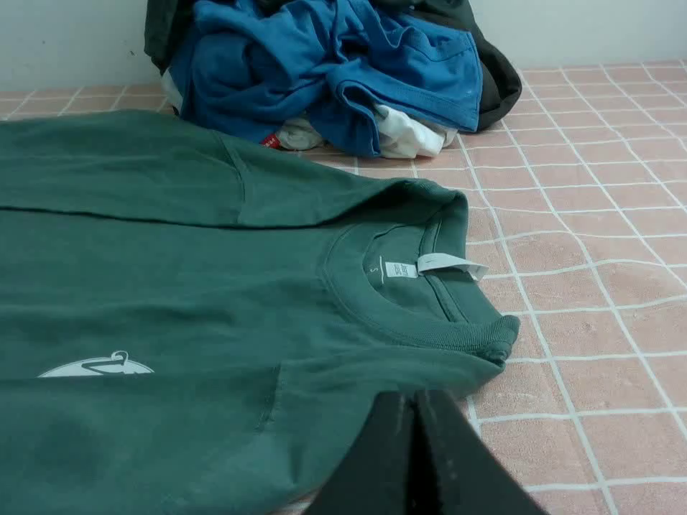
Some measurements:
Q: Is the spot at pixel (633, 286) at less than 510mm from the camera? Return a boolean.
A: true
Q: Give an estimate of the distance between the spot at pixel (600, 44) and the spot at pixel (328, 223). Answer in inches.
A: 19.1in
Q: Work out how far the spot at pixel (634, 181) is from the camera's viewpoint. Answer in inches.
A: 19.9in
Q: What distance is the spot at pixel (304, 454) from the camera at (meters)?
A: 0.285m
